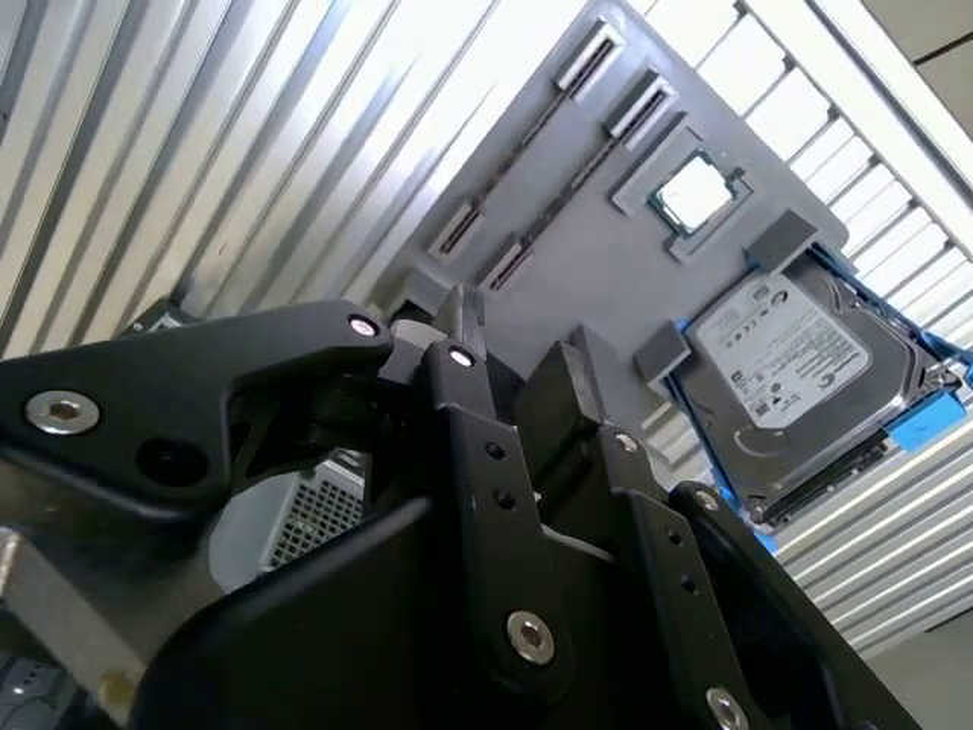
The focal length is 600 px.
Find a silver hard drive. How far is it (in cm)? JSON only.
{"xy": [776, 365], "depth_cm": 30.3}
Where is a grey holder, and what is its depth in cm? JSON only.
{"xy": [576, 272], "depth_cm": 36.7}
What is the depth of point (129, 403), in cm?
6.8
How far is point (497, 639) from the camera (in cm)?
6.2
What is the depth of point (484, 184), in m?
0.343
